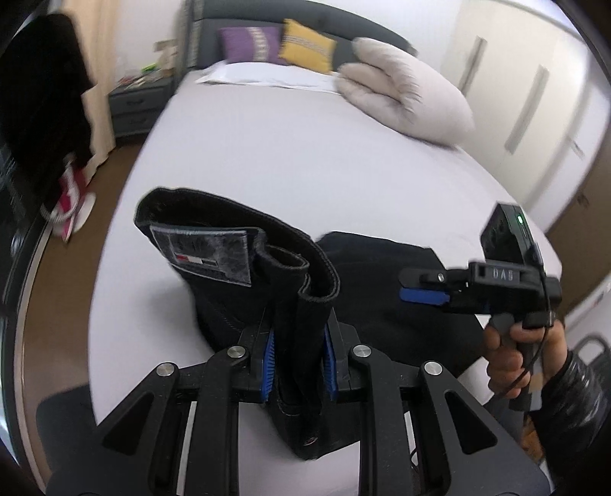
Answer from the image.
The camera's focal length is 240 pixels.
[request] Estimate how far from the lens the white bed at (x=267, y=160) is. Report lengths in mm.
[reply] 493mm.
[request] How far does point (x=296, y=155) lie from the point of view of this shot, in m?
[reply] 0.538m.
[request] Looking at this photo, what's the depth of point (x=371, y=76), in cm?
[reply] 94.7cm.
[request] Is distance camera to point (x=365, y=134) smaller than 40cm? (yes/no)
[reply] No.
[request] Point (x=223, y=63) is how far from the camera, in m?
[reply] 1.038m.
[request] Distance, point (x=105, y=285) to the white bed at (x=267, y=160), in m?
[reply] 0.404m.
